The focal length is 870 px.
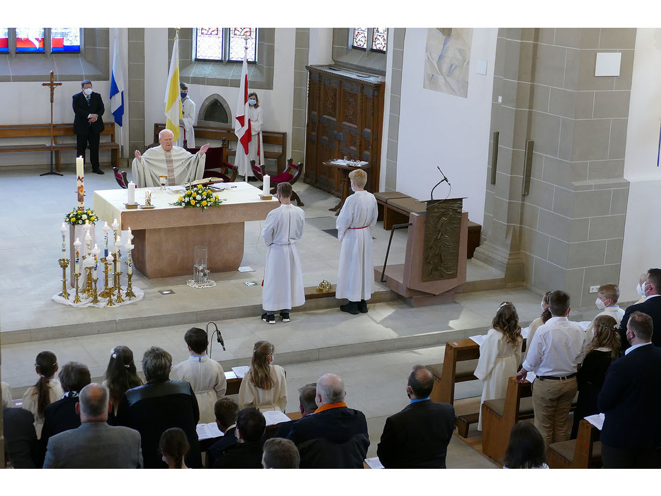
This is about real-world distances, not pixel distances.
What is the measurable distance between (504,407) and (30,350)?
4.51m

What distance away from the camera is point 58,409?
16.3 ft

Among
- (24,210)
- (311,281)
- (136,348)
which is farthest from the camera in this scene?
(24,210)

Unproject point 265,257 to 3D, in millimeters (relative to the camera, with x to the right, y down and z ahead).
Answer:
(-841, 118, 11273)

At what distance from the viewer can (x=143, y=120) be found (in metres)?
16.3

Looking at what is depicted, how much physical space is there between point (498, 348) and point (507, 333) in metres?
0.14

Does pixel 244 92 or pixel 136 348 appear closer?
pixel 136 348

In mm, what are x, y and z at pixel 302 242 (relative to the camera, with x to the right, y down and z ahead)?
(-382, -76, 11906)

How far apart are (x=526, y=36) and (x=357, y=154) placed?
14.5ft

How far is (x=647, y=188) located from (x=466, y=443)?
4.75 meters

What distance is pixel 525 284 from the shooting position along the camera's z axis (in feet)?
35.6

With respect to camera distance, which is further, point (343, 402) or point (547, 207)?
point (547, 207)

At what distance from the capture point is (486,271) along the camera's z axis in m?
10.9

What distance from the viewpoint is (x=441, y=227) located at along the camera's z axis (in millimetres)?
9617

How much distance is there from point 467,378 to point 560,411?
119 centimetres

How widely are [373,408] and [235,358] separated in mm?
1488

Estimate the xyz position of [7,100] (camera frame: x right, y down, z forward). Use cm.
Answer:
(-570, -261, 1542)

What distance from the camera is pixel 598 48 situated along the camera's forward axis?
966cm

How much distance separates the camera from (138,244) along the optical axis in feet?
33.4

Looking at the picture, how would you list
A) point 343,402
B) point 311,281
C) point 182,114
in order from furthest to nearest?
1. point 182,114
2. point 311,281
3. point 343,402

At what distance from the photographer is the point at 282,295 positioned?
30.1 ft

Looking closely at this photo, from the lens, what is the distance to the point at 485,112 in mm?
11078

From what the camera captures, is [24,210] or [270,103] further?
[270,103]
